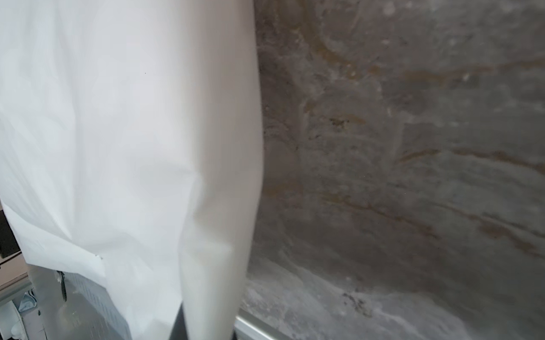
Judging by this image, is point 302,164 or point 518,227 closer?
point 518,227

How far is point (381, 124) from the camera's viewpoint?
0.338 feet

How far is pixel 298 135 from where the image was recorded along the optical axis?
0.119 meters

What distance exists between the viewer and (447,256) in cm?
10.6

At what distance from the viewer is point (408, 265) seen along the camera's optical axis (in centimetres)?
11.4

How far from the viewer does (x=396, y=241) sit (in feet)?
0.372

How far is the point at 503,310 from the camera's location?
0.103 meters

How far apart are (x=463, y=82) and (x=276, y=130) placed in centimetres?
6.1

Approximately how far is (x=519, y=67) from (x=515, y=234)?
0.138 feet

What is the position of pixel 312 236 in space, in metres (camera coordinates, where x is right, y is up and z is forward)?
(0.015, -0.026, 0.131)

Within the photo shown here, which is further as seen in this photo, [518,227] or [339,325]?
[339,325]

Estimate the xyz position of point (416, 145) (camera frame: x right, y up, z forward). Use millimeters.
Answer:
(43, 8, 100)

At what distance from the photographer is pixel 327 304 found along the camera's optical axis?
138 mm

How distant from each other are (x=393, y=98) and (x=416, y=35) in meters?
0.018

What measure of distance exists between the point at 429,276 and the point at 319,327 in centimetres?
5.8

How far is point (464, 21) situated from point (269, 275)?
121 millimetres

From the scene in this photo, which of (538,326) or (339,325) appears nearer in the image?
(538,326)

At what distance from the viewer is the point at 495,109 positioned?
0.088 metres

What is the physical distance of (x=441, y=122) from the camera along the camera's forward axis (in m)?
0.095

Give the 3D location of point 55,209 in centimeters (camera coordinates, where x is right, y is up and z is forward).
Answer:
(-10.9, -1.9, 12.5)
